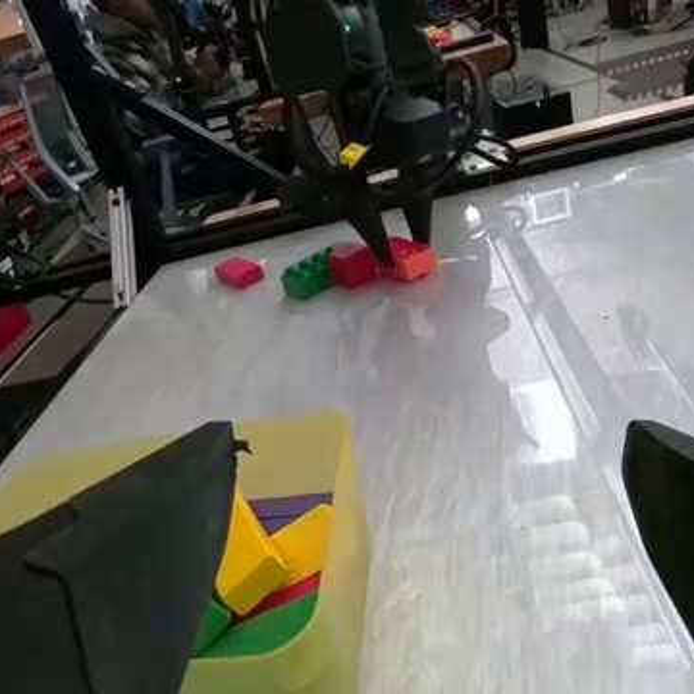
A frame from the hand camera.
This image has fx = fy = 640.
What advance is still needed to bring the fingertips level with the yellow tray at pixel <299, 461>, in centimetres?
Close to 17.2 centimetres.

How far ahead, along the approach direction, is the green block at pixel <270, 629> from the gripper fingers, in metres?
The green block at pixel <270, 629>: 0.090 metres.

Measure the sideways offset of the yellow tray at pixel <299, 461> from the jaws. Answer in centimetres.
Probably 4.2 centimetres left.

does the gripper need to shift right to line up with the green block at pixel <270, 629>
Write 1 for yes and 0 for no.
0

